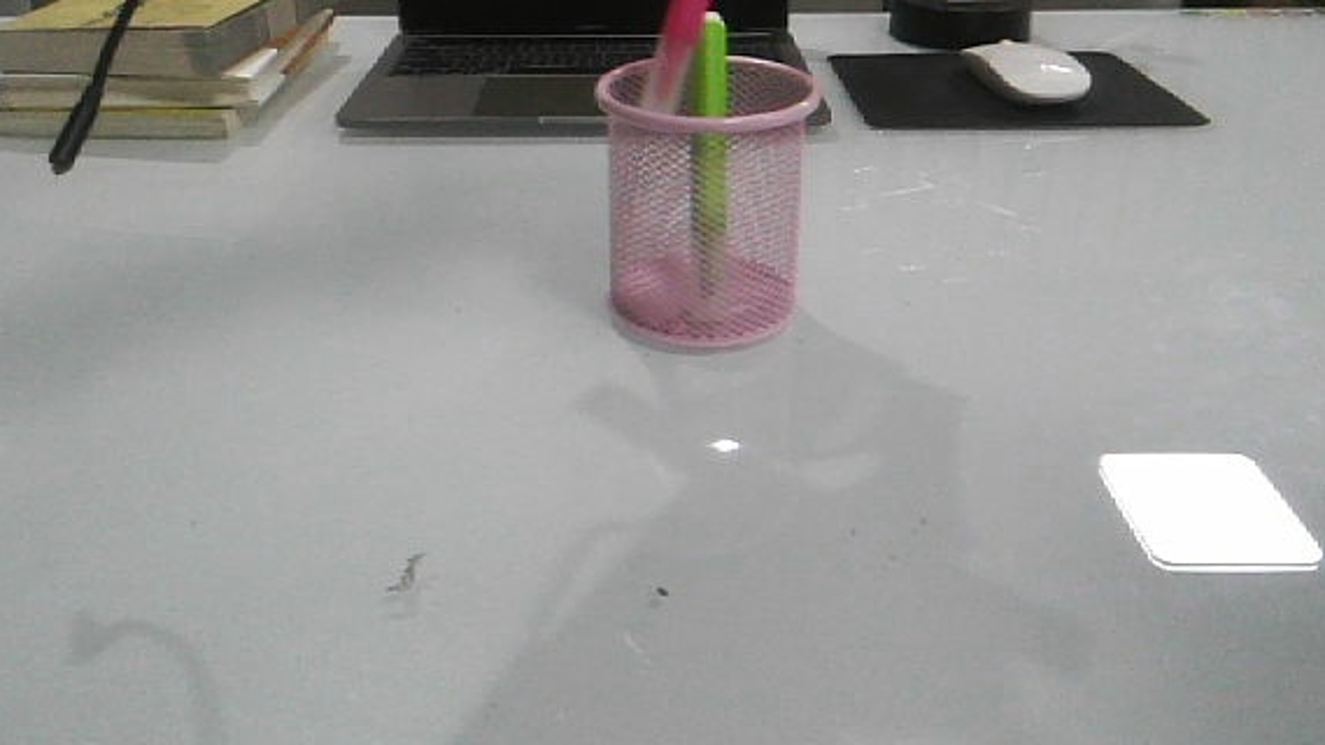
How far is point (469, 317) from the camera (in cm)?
49.7
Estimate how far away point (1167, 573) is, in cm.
34.3
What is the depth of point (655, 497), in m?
0.38
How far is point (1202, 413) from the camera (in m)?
0.42
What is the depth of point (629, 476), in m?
0.39
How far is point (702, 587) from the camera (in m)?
0.34
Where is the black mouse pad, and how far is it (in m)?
(990, 84), 0.741 m
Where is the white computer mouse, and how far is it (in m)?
(1037, 73), 0.731 m
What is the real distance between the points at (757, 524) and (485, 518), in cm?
8.8
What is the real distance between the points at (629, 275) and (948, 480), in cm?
15.0
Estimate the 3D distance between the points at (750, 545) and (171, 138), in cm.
48.7
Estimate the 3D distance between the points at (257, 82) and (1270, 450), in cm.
57.6
